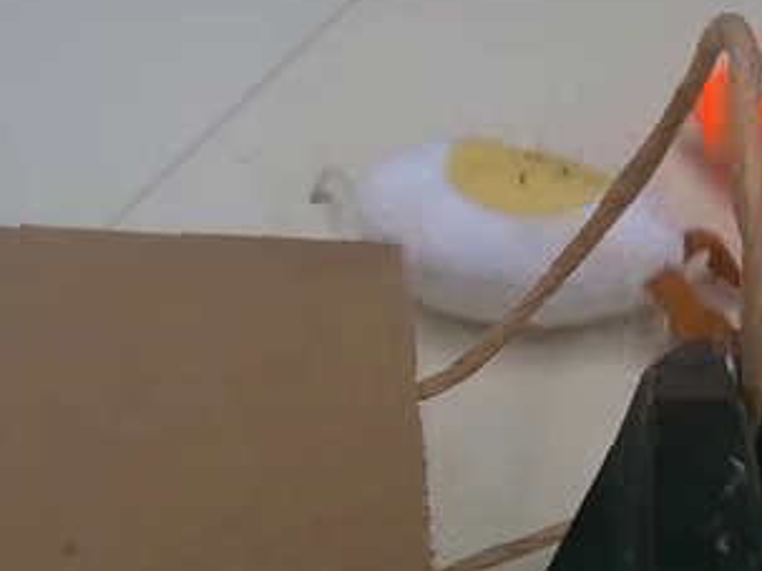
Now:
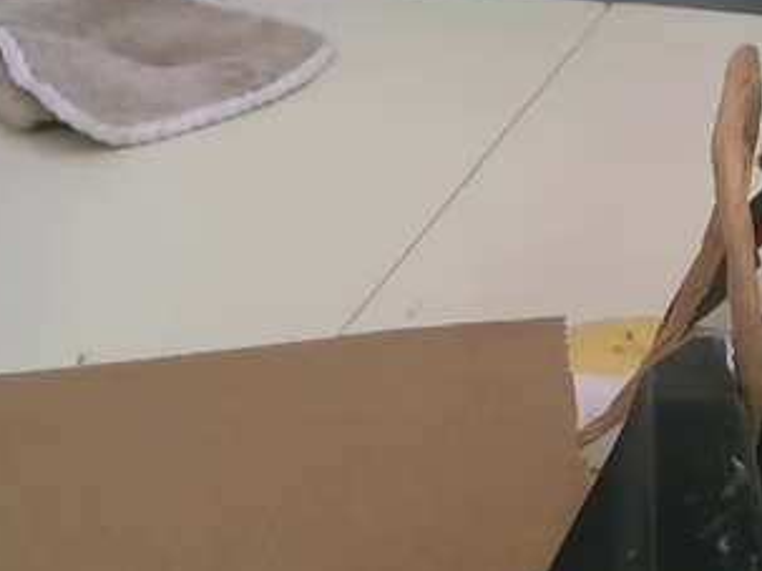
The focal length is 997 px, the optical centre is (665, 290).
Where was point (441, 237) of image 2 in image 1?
[286, 88]
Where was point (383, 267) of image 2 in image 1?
[215, 117]
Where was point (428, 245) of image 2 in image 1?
[270, 95]
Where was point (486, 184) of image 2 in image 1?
[343, 37]
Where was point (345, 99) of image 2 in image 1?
out of view
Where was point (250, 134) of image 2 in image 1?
out of view
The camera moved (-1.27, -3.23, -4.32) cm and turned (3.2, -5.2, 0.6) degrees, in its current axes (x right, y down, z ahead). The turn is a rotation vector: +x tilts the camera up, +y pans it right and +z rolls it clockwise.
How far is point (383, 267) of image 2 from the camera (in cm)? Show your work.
Same point in image 1: (215, 117)
Lens distortion: small
With the camera's turn undone = (215, 117) rotated by (-3.2, 5.2, -0.6) degrees = (322, 183)
Disparity in y = 183 - 267 = -84 px
Pixels from centre = 183 - 290 = -107 px
Depth = (focal length * move down - pixels from centre * move ahead) / disparity = (997 * (-3.23) - (-107) * (-4.32)) / (-84) = (-3220.31 - 462.24) / (-84) = -3682.55 / (-84) = 43.8 cm
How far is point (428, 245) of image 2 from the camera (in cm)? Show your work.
Same point in image 1: (270, 95)
Lens distortion: small
With the camera's turn undone = (270, 95) rotated by (-3.2, 5.2, -0.6) degrees = (373, 161)
Disparity in y = 161 - 245 = -84 px
Pixels from centre = 161 - 290 = -129 px
Depth = (focal length * move down - pixels from centre * move ahead) / disparity = (997 * (-3.23) - (-129) * (-4.32)) / (-84) = (-3220.31 - 557.28) / (-84) = -3777.59 / (-84) = 45.0 cm
